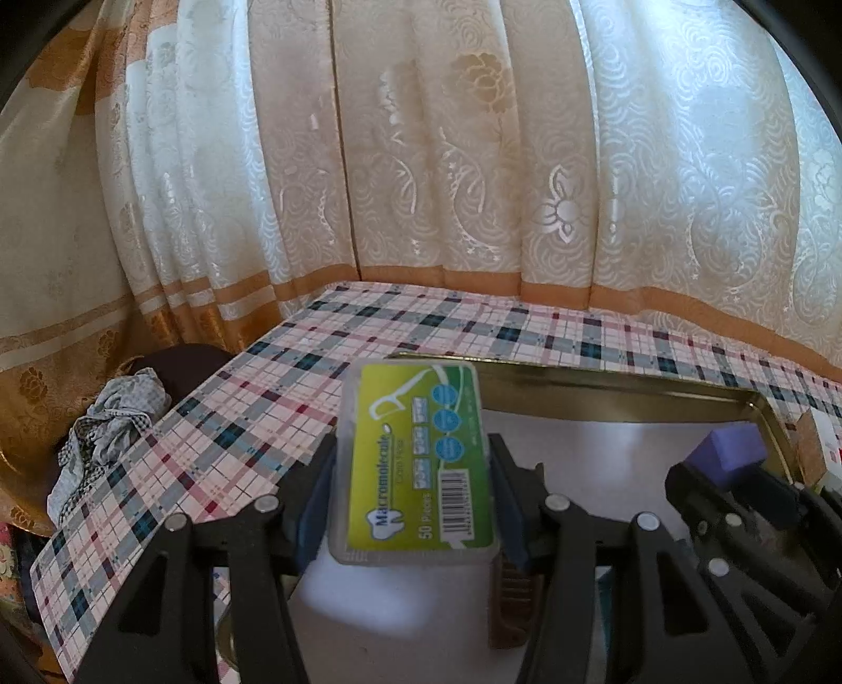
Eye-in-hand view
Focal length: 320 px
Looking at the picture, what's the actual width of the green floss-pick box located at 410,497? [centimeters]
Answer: Best guess: 4.9 cm.
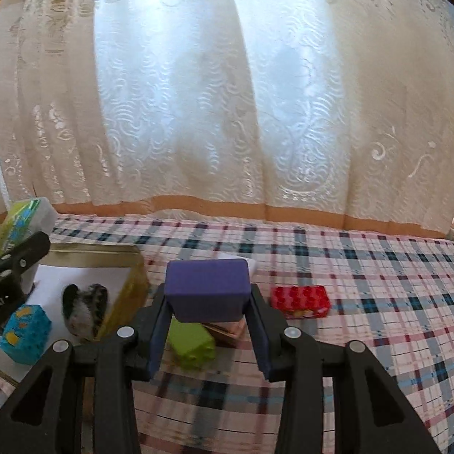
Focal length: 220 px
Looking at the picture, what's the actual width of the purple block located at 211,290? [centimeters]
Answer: Best guess: 3.8 cm.
